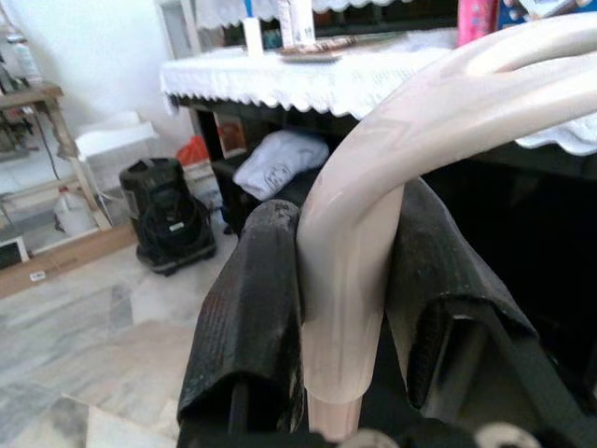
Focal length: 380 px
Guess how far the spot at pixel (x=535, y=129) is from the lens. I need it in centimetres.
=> About 7.0 centimetres from the camera.
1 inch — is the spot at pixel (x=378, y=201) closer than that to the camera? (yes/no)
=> no
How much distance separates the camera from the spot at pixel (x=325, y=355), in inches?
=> About 3.6 inches from the camera.
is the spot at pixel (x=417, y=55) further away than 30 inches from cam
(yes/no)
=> no
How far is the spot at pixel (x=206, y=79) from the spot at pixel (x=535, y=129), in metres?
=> They're about 1.199 metres apart.
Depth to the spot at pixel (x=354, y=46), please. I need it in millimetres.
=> Maybe 785 millimetres.
